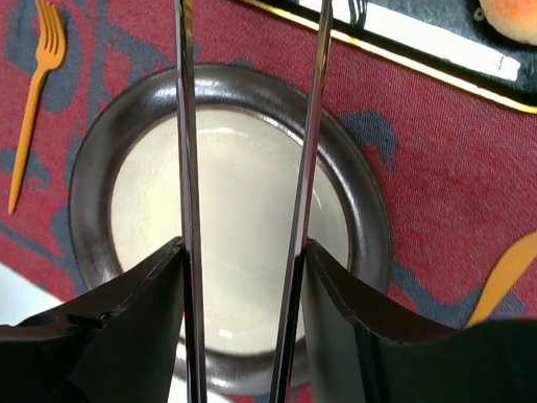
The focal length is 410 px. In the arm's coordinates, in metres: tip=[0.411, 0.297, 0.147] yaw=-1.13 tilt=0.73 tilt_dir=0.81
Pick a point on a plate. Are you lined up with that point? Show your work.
Plate: at (251, 116)
Where the gripper would land if lowered straight down: (305, 193)
Offset right in the image ≈ -0.035 m
Offset up in the image ≈ 0.046 m
Image right, in the arm's axes = (cos(yaw), sin(yaw)) = (cos(-1.13), sin(-1.13)) = (0.427, -0.904)
Image up, in the arm's axes = (-sin(yaw), cos(yaw)) = (0.904, 0.427)
Move = offset right · image right + offset up · image up = -0.035 · (0.427, -0.904) + 0.046 · (0.904, 0.427) = (0.027, 0.051) m
Target = tip + move = (0.411, 0.297) + (0.027, 0.051) = (0.438, 0.348) m
Distance to move = √(0.027² + 0.051²) = 0.058 m
Lined up (within 0.02 m)? 0.058 ≥ 0.02, so no
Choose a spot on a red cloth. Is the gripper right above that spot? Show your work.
Red cloth: at (476, 173)
Where the gripper would land if lowered straight down: (305, 193)
Offset right in the image ≈ 0.095 m
Offset up in the image ≈ 0.016 m
Image right, in the arm's axes = (cos(yaw), sin(yaw)) = (cos(-1.13), sin(-1.13)) = (0.427, -0.904)
Image up, in the arm's axes = (-sin(yaw), cos(yaw)) = (0.904, 0.427)
Move = offset right · image right + offset up · image up = 0.095 · (0.427, -0.904) + 0.016 · (0.904, 0.427) = (0.055, -0.079) m
Target = tip + move = (0.411, 0.297) + (0.055, -0.079) = (0.466, 0.218) m
Distance to move = √(0.055² + (-0.079)²) = 0.096 m
Lined up (within 0.02 m)? 0.096 ≥ 0.02, so no
